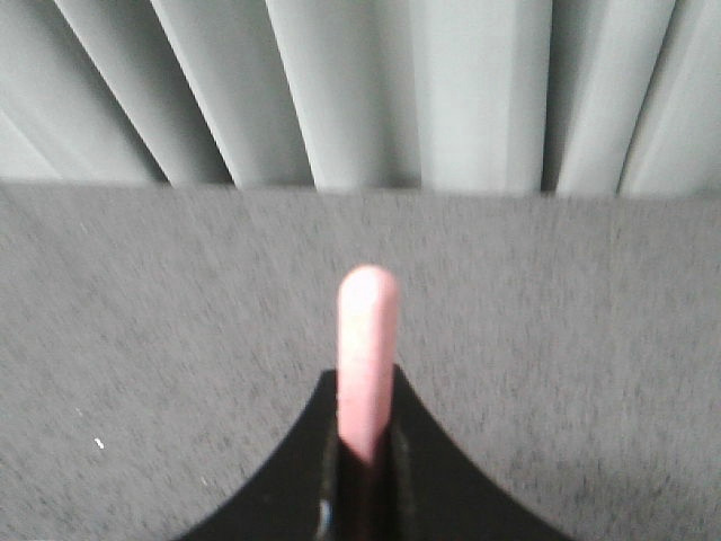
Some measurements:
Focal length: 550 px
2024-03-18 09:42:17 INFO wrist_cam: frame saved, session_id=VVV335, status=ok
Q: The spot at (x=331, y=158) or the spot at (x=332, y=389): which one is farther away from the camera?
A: the spot at (x=331, y=158)
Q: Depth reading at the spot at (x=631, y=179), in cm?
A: 40.5 cm
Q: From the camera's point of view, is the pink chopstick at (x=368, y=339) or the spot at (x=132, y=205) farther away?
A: the spot at (x=132, y=205)
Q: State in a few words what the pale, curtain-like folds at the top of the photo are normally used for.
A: covering windows or giving privacy
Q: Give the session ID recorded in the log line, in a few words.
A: VVV335
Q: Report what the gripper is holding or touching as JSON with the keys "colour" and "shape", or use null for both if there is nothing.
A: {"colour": "pink", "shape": "rounded stick"}
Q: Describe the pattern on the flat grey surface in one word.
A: speckled
